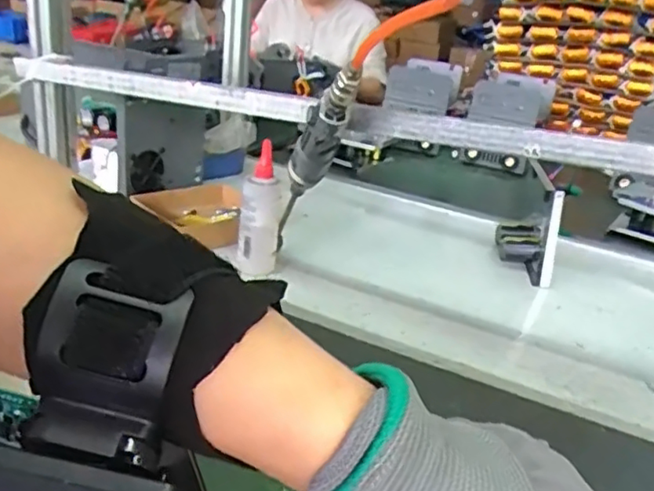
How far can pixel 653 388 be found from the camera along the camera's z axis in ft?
2.30

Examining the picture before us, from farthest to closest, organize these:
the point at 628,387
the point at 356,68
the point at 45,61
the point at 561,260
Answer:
the point at 561,260 > the point at 45,61 > the point at 628,387 > the point at 356,68

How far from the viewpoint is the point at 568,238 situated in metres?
1.10

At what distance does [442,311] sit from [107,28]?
2133mm

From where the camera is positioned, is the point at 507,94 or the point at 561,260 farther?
the point at 507,94

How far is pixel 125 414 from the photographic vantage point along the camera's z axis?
0.565 feet

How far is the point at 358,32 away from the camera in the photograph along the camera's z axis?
1.82 metres

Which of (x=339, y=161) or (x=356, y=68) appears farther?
(x=339, y=161)

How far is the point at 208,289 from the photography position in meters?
0.17

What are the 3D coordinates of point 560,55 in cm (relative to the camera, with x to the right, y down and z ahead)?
(59.0, -48.1, 154.9)

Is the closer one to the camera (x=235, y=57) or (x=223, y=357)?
(x=223, y=357)

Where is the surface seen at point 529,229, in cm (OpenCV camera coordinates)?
(32.6, -2.6, 98.6)

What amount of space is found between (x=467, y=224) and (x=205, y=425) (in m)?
0.94

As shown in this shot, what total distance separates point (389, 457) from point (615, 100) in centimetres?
157.9

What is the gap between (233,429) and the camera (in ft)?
0.56

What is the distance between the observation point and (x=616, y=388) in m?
0.69

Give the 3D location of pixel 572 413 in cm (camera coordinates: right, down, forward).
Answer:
(24.2, 16.6, 60.5)

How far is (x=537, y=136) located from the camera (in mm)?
541

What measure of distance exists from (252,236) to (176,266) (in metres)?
0.62

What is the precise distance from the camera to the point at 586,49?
1.54 metres

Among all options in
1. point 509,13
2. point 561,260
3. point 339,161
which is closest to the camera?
point 561,260

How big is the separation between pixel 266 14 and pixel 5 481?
5.990 feet

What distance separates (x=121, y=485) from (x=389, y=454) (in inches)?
2.82
